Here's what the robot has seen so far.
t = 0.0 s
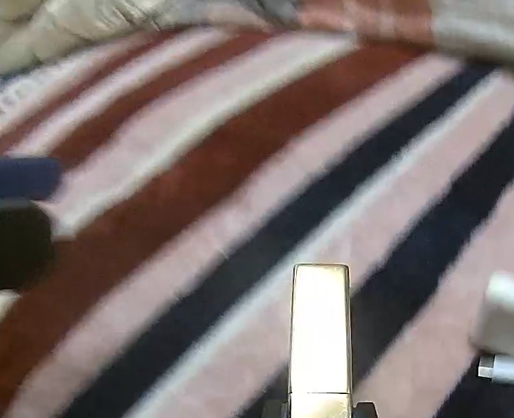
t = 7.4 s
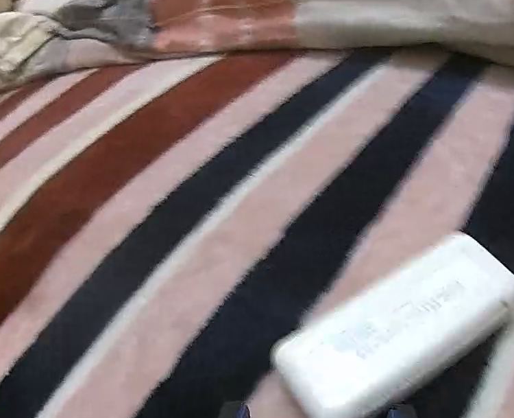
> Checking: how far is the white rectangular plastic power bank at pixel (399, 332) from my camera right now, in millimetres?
Approximately 120 mm
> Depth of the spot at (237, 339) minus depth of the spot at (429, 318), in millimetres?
Approximately 25 mm
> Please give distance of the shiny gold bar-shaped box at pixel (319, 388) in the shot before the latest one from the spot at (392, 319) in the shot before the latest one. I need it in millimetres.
Approximately 90 mm
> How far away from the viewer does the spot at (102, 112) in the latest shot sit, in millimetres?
Approximately 326 mm
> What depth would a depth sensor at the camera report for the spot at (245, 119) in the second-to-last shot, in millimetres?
Approximately 326 mm
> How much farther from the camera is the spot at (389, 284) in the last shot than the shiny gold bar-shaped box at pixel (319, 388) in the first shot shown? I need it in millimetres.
30 mm
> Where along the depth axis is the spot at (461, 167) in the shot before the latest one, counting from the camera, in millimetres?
Approximately 247 mm
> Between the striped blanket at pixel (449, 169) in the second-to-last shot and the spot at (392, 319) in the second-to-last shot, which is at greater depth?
The striped blanket at pixel (449, 169) in the second-to-last shot
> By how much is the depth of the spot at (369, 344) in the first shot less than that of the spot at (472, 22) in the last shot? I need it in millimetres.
69 mm
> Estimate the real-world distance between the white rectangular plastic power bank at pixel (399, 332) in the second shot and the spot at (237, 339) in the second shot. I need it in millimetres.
Approximately 58 mm
